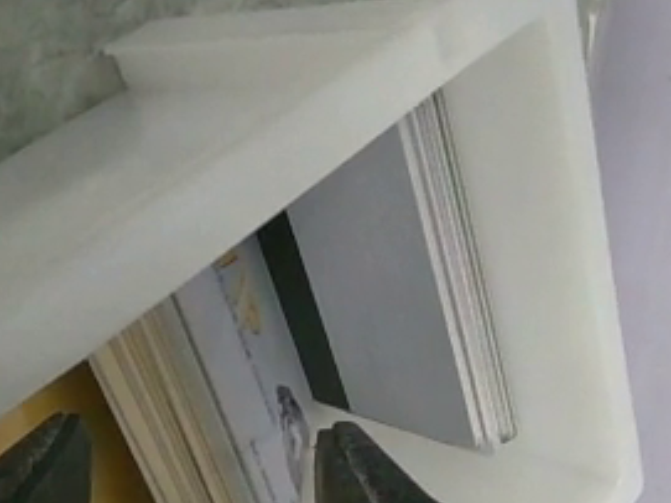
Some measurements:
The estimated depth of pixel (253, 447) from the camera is 19.2 cm.
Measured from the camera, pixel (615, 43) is 39.3 cm away.
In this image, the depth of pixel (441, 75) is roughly 14.4 cm.
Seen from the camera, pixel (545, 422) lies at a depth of 20.0 cm.
